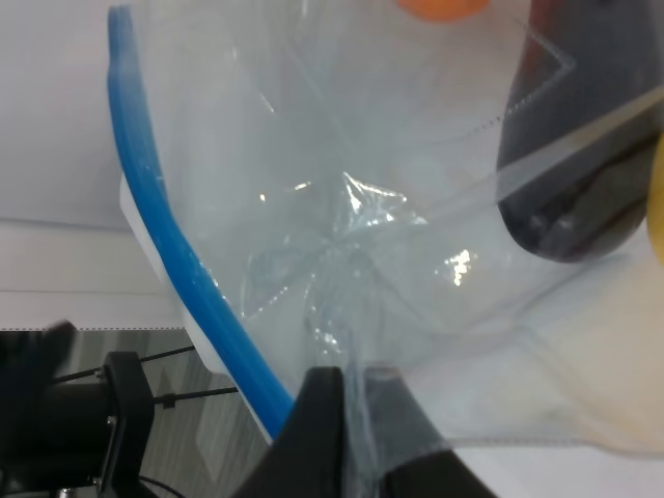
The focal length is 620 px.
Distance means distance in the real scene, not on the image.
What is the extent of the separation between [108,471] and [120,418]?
0.064m

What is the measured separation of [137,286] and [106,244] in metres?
0.156

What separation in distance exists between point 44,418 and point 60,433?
21 millimetres

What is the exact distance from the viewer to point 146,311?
1.646 metres

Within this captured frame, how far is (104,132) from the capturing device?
91.9 centimetres

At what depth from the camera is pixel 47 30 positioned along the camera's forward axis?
32.27 inches

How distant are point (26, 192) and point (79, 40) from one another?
0.785 ft

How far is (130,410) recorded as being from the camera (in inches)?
23.71

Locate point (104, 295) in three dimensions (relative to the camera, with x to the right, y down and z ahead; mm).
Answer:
(-579, 109, 1614)

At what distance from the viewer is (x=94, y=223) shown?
1.002 meters

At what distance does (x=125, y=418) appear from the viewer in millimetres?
599

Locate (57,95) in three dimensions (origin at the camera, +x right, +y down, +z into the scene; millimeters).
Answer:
(-375, -216, 869)

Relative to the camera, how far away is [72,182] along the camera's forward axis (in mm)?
945

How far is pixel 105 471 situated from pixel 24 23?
566 millimetres

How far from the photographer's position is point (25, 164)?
904mm

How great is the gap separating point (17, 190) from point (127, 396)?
0.465m

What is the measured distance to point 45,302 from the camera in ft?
5.083

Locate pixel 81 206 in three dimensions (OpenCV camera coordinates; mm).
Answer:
(-384, -70, 973)
